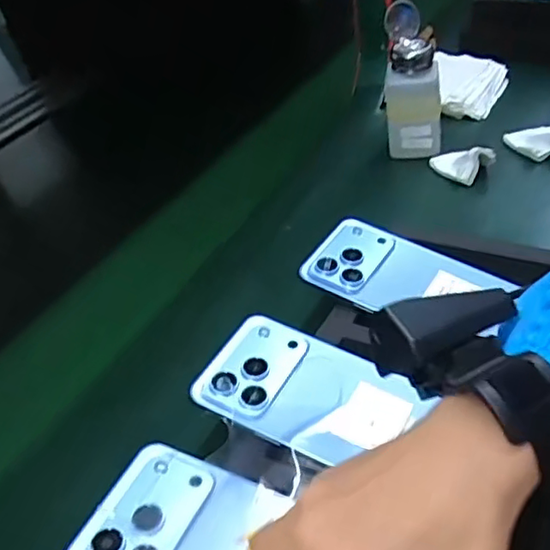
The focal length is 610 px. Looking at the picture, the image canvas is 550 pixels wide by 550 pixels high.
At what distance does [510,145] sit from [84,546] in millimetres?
514

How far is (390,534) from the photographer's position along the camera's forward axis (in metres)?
0.21

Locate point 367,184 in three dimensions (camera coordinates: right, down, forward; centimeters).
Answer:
(9.7, -8.8, 61.5)

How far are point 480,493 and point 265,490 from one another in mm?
132

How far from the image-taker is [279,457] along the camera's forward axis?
33.6 centimetres

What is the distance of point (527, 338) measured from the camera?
262 mm

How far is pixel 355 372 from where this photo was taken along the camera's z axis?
36.5 cm

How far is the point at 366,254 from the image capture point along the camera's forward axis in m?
0.44

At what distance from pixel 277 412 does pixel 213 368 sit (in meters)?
0.05

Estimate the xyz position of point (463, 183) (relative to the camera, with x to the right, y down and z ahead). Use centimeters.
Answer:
(18.0, -8.4, 56.1)

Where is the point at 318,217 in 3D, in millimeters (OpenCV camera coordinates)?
(45, -51, 573)

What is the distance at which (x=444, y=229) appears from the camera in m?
0.48

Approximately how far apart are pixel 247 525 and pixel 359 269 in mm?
199

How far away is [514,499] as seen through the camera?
0.22 metres

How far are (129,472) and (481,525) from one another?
0.19 meters

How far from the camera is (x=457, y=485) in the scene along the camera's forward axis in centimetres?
21.9

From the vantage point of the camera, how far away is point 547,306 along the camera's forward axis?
0.26 meters
